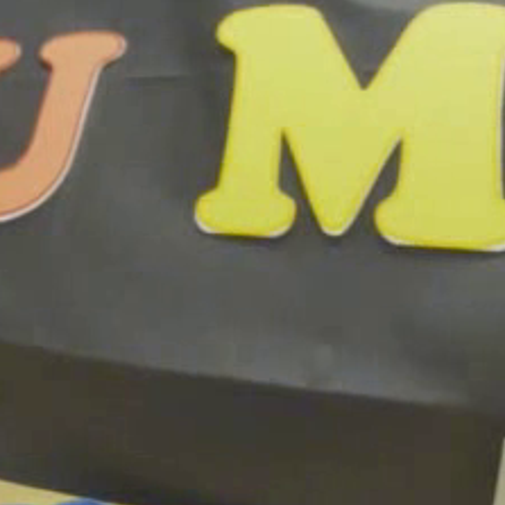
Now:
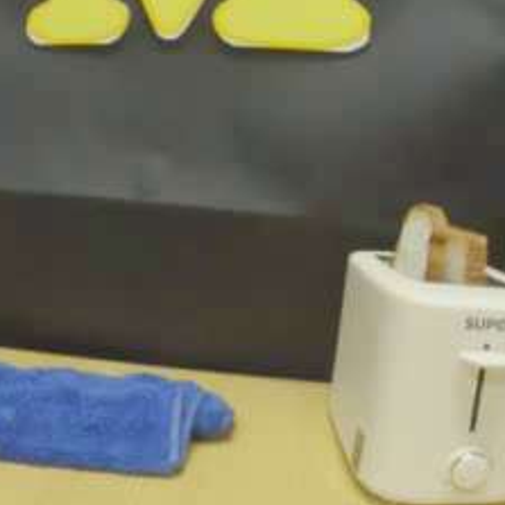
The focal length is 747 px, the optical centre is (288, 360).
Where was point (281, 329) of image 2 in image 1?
[438, 500]
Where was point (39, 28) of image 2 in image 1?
[208, 216]
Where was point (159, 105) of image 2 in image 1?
[326, 298]
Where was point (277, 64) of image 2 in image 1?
[435, 261]
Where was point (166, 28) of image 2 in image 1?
[331, 224]
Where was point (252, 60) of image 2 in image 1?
[412, 257]
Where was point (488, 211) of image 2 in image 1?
out of view
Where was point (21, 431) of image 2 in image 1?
out of view
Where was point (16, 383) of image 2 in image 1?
out of view
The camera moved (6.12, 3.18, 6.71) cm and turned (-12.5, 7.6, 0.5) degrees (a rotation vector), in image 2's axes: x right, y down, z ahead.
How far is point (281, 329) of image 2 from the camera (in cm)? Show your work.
In image 1: (438, 500)
Lens distortion: too large to triangulate
Estimated depth ~ 70.9 cm
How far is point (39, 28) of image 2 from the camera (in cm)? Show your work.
In image 1: (208, 216)
Lens distortion: too large to triangulate
Estimated depth ~ 66.2 cm
